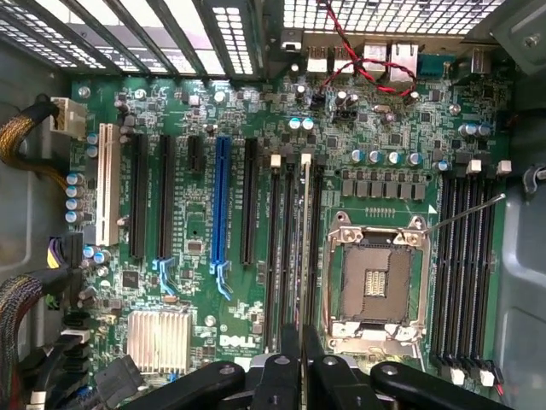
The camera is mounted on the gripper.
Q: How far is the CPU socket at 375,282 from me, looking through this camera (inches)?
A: 9.7 in.
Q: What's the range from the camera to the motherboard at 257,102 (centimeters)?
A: 24.5 cm.
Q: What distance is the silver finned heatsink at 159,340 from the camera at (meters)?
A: 0.246 m.
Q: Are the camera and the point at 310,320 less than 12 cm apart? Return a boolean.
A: False
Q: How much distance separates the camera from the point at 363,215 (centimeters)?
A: 24.6 cm.
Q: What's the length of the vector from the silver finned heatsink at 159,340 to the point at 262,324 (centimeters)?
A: 7.6 cm.
